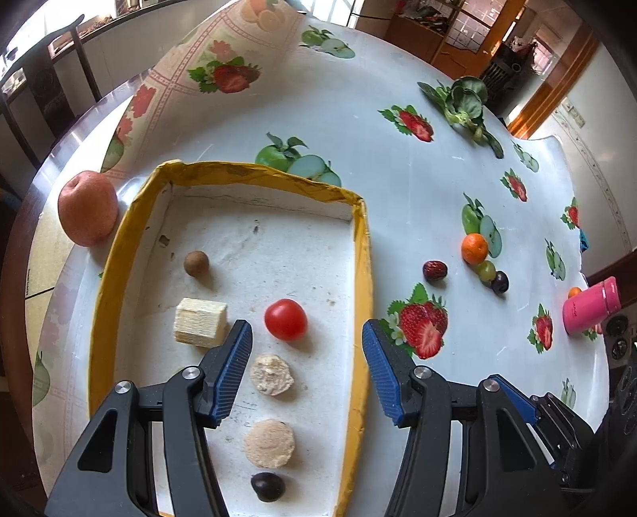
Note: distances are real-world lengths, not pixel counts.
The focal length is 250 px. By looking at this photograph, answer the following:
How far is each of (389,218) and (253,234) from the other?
5.42 inches

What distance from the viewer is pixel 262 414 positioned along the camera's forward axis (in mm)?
155

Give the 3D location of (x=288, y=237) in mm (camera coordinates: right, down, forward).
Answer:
(-27, -18, 215)

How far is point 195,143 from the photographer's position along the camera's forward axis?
0.221 m

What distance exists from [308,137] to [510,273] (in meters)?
0.323

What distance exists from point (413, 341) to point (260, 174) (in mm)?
201

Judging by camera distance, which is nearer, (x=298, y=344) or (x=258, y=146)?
(x=298, y=344)

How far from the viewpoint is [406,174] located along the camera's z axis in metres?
0.263

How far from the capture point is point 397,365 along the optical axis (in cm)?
8.3

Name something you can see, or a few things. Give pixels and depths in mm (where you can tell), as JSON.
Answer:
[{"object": "pale block", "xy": [199, 323], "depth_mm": 145}, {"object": "dark grape", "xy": [267, 486]}, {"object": "cherry tomato", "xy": [286, 320], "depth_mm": 165}, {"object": "yellow-rimmed tray", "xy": [360, 279], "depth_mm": 189}, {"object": "brown longan", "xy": [196, 263], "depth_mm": 169}]

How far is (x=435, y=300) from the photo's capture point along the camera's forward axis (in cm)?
22.9

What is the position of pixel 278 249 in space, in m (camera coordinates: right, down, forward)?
(-0.034, -0.008, 0.209)

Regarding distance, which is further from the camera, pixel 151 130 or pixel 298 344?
pixel 151 130

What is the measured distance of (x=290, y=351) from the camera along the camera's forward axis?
0.180 m

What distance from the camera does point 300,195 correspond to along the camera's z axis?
0.211 metres

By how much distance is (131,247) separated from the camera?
14.9 centimetres

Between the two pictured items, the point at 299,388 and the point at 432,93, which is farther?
the point at 432,93

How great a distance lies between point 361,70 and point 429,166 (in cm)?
18.3
